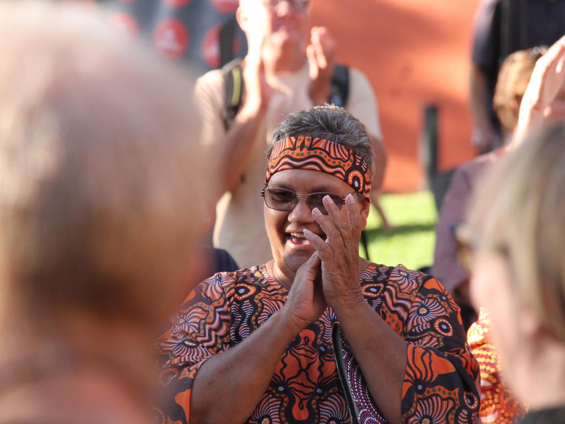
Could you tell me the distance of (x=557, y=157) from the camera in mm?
2773

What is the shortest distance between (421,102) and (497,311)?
54.9 ft

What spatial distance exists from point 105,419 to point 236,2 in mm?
9084

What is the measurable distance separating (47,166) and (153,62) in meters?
0.30

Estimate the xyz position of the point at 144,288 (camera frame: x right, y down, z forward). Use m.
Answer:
(-0.19, 0.10, 2.11)

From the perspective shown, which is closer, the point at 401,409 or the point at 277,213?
the point at 401,409

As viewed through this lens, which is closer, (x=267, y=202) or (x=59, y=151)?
(x=59, y=151)

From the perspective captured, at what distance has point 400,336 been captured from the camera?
5090 millimetres

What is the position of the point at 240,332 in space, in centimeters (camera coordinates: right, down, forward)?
(-14, 40, 525)

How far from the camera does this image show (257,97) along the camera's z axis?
748 cm

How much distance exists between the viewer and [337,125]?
580cm

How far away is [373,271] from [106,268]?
11.9ft

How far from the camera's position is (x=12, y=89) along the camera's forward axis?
1967mm

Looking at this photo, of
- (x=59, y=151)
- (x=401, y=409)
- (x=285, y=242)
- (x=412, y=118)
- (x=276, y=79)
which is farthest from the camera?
(x=412, y=118)

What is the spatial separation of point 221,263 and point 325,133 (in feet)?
3.86

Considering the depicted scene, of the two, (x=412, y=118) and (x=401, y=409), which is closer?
(x=401, y=409)

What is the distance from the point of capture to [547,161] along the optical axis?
2.77 meters

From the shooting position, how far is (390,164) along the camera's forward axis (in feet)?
65.0

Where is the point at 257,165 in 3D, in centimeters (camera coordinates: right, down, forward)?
(-12, -23, 773)

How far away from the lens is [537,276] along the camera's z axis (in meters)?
2.68

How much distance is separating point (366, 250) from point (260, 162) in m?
0.82

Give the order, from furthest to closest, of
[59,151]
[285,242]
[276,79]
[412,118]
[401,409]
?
[412,118]
[276,79]
[285,242]
[401,409]
[59,151]

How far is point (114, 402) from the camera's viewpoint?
2119mm
